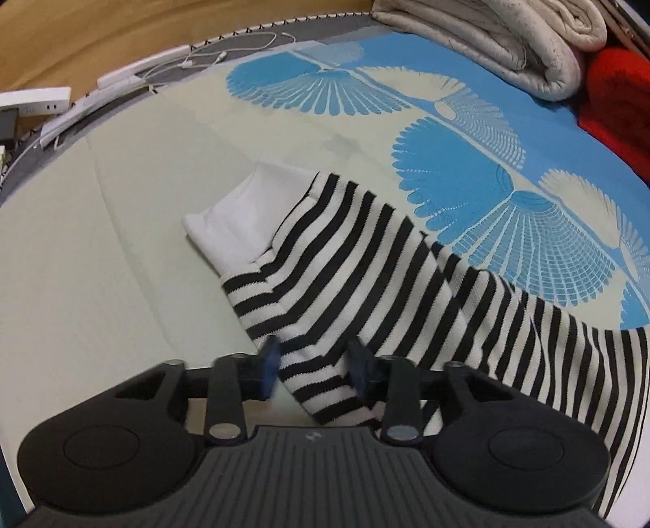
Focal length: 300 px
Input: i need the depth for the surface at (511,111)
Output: about 13.5 in
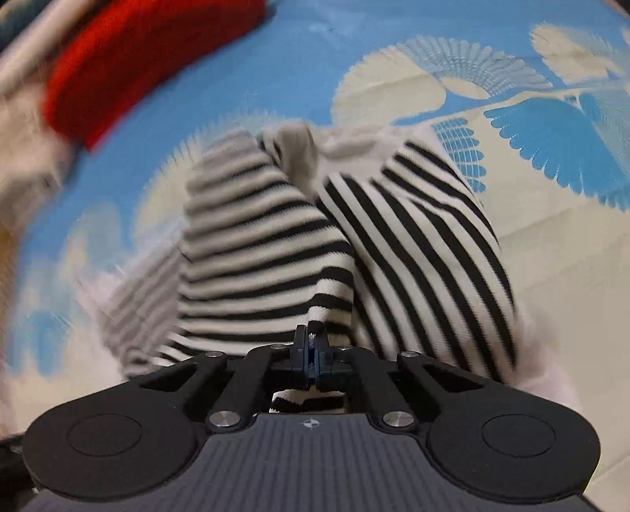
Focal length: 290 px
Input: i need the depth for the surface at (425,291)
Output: about 7.0 in
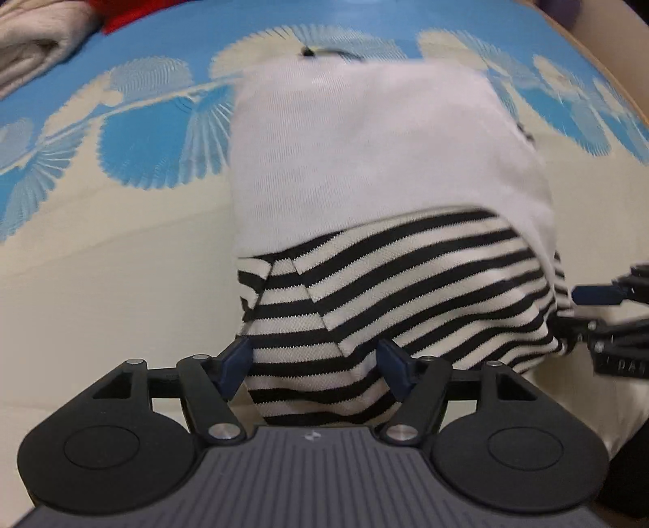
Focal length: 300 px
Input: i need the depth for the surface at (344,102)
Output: about 5.9 in
